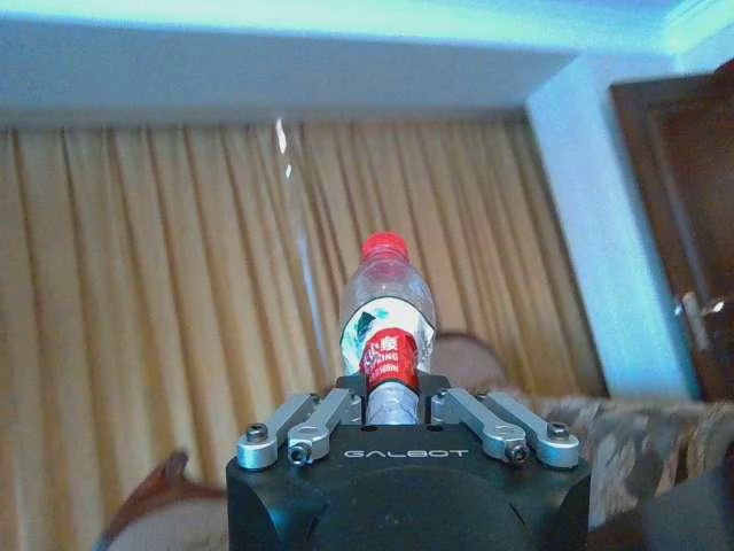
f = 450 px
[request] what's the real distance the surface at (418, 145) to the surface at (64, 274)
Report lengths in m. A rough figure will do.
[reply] The distance of the surface at (418, 145) from the surface at (64, 274) is about 1.8 m.
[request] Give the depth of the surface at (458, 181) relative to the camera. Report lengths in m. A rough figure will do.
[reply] The scene depth at the surface at (458, 181) is 2.5 m.
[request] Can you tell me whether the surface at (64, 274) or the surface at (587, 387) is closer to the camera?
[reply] Measured from the camera, the closer of the surface at (64, 274) and the surface at (587, 387) is the surface at (64, 274).
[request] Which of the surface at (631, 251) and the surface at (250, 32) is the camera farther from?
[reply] Of the surface at (631, 251) and the surface at (250, 32), the one with the larger depth is the surface at (631, 251).
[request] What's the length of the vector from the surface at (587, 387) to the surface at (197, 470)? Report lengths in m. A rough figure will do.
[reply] The surface at (587, 387) and the surface at (197, 470) are 2.0 m apart.
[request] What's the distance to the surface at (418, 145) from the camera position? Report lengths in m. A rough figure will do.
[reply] In camera coordinates, the surface at (418, 145) has a depth of 2.5 m.
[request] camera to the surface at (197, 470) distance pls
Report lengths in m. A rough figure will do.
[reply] The range from the camera to the surface at (197, 470) is 1.8 m.
